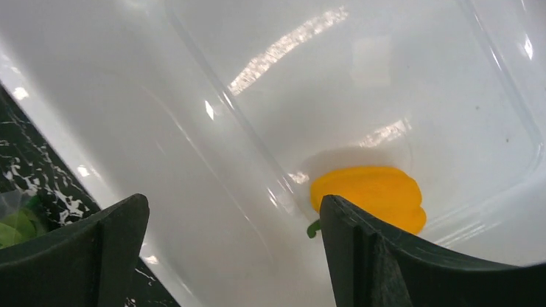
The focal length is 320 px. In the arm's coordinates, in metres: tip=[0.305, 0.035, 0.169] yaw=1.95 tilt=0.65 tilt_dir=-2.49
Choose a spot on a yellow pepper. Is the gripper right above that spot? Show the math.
Yellow pepper: at (379, 188)
Going straight down, the gripper lands at: (271, 142)
Gap right in the image ≈ 0.089 m
Gap up in the image ≈ -0.026 m
Image right, in the arm's axes = (cos(yaw), sin(yaw)) = (cos(1.95), sin(1.95)) = (-0.370, 0.929)
Image up, in the arm's axes = (-sin(yaw), cos(yaw)) = (-0.929, -0.370)
Move = gap right × image right + gap up × image up = 0.089 × (-0.370, 0.929) + (-0.026) × (-0.929, -0.370) = (-0.009, 0.092) m
Goal = tip + move = (0.305, 0.035) + (-0.009, 0.092) = (0.296, 0.127) m
Length of the move = √((-0.009)² + 0.092²) = 0.092 m
Lined up (within 0.02 m)? 0.092 ≥ 0.02, so no
